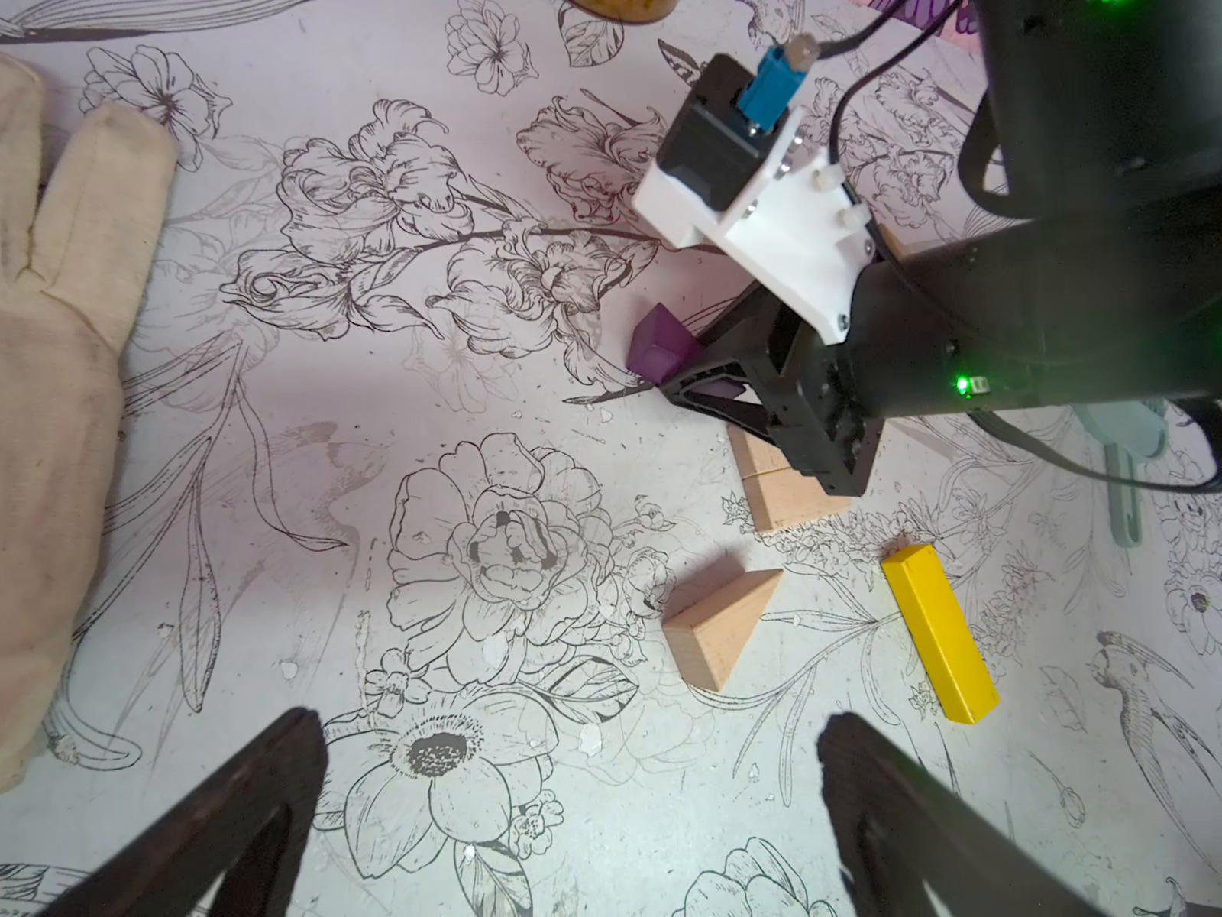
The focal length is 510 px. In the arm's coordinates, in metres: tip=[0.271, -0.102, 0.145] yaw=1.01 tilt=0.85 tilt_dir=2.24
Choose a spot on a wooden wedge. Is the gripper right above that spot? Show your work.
Wooden wedge: pixel (720, 626)
Going straight down, the gripper lands at: (461, 679)
Gap right in the image ≈ 0.110 m
Gap up in the image ≈ 0.019 m
Image right, in the arm's axes = (cos(yaw), sin(yaw)) = (cos(1.01), sin(1.01)) = (0.532, 0.847)
Image up, in the arm's axes = (-sin(yaw), cos(yaw)) = (-0.847, 0.532)
Move = gap right × image right + gap up × image up = 0.110 × (0.532, 0.847) + 0.019 × (-0.847, 0.532) = (0.042, 0.103) m
New position = tip + move = (0.271, -0.102) + (0.042, 0.103) = (0.313, 0.001) m
Distance to move = √(0.042² + 0.103²) = 0.111 m
Lined up (within 0.02 m)? 0.111 ≥ 0.02, so no
